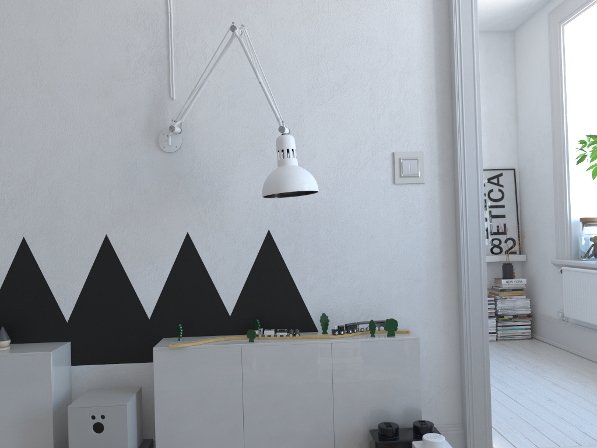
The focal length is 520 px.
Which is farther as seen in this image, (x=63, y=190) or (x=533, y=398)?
(x=533, y=398)

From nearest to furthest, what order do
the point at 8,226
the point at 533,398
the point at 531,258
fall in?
the point at 8,226, the point at 533,398, the point at 531,258

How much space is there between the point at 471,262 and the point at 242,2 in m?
1.38

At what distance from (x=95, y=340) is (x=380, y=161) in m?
1.33

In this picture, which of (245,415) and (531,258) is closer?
(245,415)

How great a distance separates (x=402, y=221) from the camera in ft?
6.83

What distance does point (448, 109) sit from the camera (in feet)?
6.89

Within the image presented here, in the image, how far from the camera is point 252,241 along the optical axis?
2.05 metres

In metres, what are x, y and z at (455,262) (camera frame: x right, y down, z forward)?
(0.64, 0.14, 2.09)

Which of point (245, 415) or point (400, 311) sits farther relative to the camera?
point (400, 311)

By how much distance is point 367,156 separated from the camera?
208 cm

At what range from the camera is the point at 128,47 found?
2.04m

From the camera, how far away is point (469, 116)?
2.06m

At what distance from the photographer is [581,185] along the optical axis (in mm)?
4190

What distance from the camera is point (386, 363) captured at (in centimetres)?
189

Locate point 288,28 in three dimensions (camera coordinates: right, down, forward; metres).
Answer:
(-0.04, -0.80, 2.07)

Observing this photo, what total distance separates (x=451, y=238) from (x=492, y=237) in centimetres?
310

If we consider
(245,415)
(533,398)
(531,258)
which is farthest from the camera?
(531,258)

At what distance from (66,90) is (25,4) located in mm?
368

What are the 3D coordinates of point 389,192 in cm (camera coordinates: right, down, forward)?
(37, -15, 208)

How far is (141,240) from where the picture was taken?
6.66 feet

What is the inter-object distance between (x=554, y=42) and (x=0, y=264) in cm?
435

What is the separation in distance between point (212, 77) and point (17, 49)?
0.76 metres
